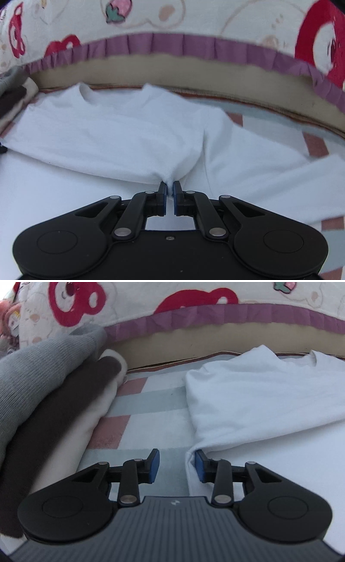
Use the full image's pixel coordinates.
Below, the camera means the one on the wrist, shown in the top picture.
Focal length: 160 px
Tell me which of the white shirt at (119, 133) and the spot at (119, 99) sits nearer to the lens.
The white shirt at (119, 133).

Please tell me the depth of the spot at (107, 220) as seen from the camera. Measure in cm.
6.7 cm.

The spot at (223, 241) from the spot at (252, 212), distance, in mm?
32 mm.

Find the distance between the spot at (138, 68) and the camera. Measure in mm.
308 mm.

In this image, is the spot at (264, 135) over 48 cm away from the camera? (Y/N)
N.

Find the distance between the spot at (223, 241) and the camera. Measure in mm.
52 mm.

